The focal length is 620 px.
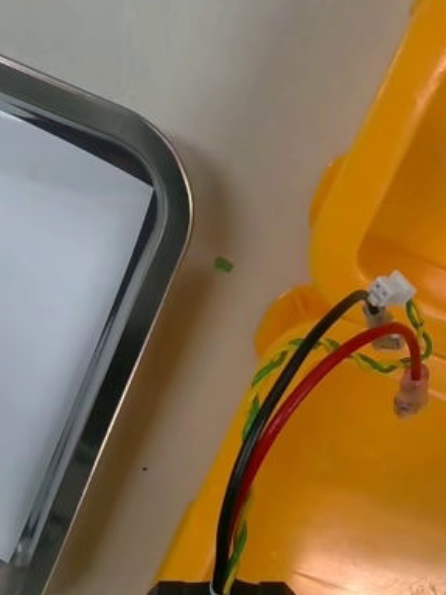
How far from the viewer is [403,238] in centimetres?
26.0

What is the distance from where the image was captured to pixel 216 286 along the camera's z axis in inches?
10.63

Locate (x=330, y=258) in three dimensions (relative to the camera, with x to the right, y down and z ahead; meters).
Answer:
(0.034, -0.012, 0.196)

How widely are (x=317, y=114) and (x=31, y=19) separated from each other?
0.12 meters

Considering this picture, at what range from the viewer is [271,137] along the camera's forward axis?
9.82 inches

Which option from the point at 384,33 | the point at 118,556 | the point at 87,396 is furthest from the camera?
the point at 118,556

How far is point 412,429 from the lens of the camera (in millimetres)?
288

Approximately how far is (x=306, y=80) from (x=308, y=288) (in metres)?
0.09

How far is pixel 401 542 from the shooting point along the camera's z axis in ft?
1.01

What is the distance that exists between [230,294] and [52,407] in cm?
10.0

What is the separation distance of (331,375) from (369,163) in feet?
0.40

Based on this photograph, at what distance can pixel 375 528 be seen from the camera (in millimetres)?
306

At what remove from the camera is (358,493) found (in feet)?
0.98

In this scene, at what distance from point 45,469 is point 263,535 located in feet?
0.37

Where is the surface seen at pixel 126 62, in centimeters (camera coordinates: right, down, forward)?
(-3.8, -9.3, 24.2)

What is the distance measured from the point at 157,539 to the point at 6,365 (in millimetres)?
118

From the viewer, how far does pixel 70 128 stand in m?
0.23

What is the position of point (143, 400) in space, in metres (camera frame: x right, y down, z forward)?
(-0.037, 0.048, 0.288)

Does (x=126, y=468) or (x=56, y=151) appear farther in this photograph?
(x=126, y=468)

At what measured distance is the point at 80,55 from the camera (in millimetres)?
241

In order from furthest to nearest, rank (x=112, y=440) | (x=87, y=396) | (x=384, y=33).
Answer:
(x=112, y=440) > (x=87, y=396) > (x=384, y=33)

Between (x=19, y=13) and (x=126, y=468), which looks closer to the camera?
(x=19, y=13)

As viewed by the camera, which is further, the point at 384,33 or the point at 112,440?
the point at 112,440
